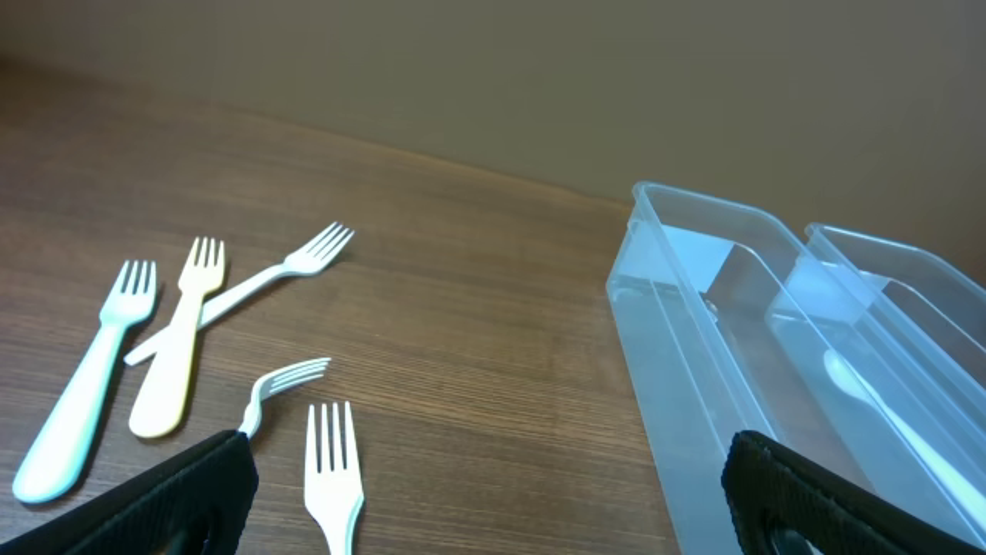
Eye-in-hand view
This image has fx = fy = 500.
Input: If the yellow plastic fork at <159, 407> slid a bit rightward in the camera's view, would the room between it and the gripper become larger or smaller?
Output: Smaller
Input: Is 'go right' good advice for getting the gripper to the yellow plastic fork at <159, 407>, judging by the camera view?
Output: No
